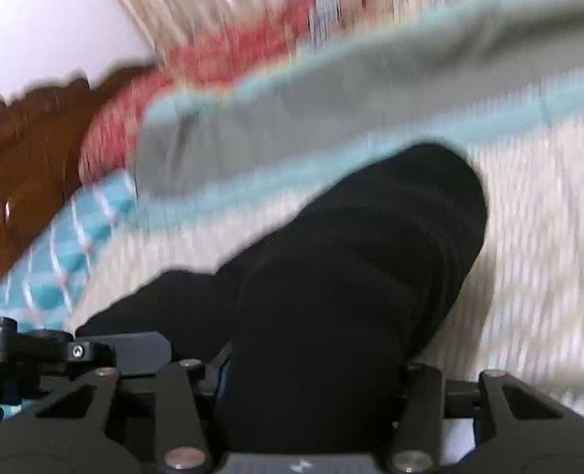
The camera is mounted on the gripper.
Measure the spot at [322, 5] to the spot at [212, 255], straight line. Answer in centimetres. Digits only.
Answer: 79.7
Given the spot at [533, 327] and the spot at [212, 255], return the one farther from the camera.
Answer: spot at [212, 255]
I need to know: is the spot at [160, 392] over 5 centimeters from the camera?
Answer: yep
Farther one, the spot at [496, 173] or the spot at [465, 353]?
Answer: spot at [496, 173]
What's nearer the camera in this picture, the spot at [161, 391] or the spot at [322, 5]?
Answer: spot at [161, 391]
